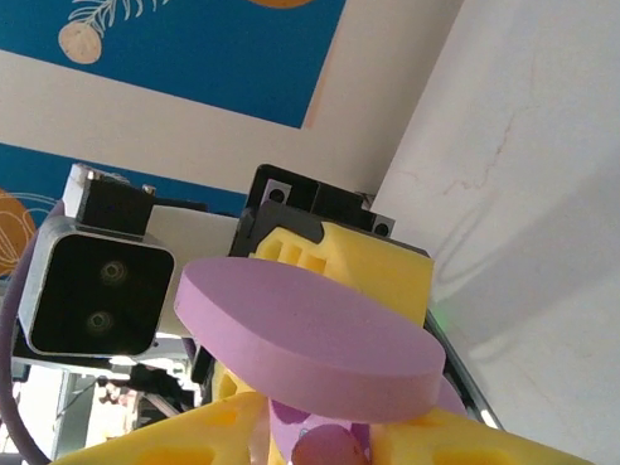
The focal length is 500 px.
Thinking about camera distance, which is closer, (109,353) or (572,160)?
(109,353)

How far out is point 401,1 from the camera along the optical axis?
0.67 meters

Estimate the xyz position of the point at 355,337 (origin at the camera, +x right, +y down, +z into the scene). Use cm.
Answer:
(0.8, 1.7, 8.1)

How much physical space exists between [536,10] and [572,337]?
328mm

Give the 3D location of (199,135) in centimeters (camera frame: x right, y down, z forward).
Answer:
(-15.7, -13.8, 70.6)

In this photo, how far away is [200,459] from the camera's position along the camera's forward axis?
0.230 ft

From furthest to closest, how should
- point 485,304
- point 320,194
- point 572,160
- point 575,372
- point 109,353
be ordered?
point 485,304 → point 572,160 → point 575,372 → point 320,194 → point 109,353

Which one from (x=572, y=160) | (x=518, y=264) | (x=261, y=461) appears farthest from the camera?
(x=518, y=264)

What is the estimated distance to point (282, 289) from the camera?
0.10m

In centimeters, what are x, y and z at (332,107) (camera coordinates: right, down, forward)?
(3.2, -18.2, 72.5)

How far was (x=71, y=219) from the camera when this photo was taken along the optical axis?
167 millimetres

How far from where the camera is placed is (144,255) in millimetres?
166

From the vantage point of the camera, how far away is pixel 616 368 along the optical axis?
35.4cm

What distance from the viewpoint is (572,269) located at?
405mm

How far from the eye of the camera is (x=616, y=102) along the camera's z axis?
15.52 inches

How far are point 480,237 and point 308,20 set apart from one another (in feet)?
1.19

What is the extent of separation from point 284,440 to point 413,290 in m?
0.05

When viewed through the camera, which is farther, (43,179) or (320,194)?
(43,179)

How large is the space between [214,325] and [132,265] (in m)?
0.10

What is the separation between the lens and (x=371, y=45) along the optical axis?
0.69 m

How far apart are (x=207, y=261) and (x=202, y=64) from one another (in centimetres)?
60.9

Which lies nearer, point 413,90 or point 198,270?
point 198,270

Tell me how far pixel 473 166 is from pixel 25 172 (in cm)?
59.0
